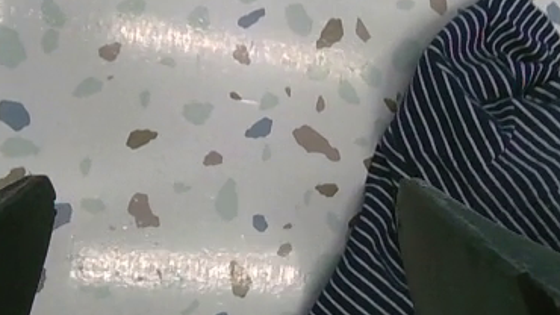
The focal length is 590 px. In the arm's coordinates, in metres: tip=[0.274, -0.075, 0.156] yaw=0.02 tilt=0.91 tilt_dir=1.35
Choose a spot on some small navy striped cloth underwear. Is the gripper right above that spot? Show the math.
Small navy striped cloth underwear: pixel (541, 149)
Going straight down, the gripper lands at: (143, 151)
Gap right in the picture ~ 0.224 m
Gap up in the picture ~ 0.000 m
Picture right, in the arm's axes = (cos(yaw), sin(yaw)) = (cos(0.02), sin(0.02)) = (1.000, 0.020)
Picture up, in the arm's axes = (-sin(yaw), cos(yaw)) = (-0.020, 1.000)
Move = gap right * picture right + gap up * picture up = 0.224 * (1.000, 0.020) + 0.000 * (-0.020, 1.000) = (0.224, 0.004) m
Target = tip + move = (0.274, -0.075) + (0.224, 0.004) = (0.498, -0.071) m
Length of the move = sqrt(0.224**2 + 0.004**2) = 0.224 m
Lined up (within 0.02 m)? 0.224 >= 0.02, so no
